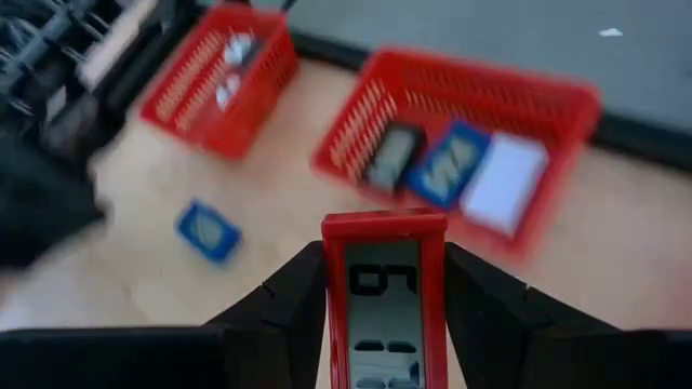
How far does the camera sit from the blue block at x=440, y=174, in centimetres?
Its depth is about 25.6 cm.
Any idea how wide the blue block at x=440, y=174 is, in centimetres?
I'd estimate 3.6 cm.
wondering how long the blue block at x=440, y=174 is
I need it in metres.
Approximately 0.065 m.
